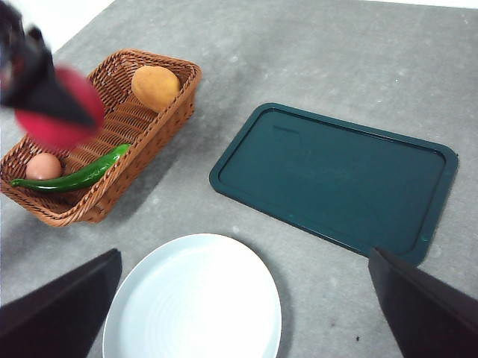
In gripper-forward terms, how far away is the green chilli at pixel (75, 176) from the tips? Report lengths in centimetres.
about 32.5 centimetres
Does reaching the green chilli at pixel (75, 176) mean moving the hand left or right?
left
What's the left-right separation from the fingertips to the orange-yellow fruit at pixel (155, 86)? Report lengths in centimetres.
left by 12.8 centimetres
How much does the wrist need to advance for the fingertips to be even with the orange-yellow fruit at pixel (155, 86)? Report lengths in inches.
about 15.5 inches
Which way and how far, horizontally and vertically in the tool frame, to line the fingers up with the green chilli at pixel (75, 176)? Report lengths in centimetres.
left by 23.1 centimetres and down by 9.2 centimetres
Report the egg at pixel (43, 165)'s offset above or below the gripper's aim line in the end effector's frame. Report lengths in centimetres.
down by 8.3 centimetres
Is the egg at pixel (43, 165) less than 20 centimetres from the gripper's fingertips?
nope
